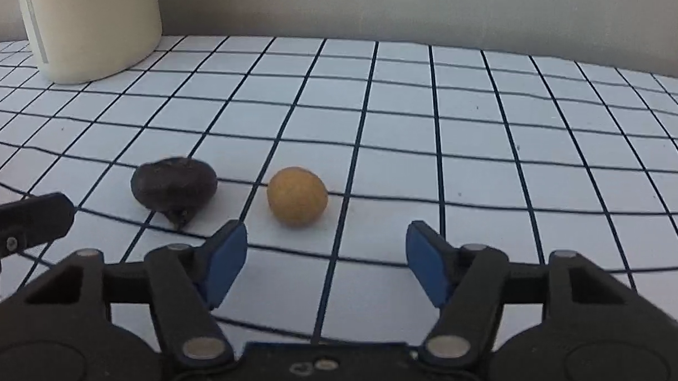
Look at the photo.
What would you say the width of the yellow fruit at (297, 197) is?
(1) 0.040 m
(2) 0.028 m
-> 2
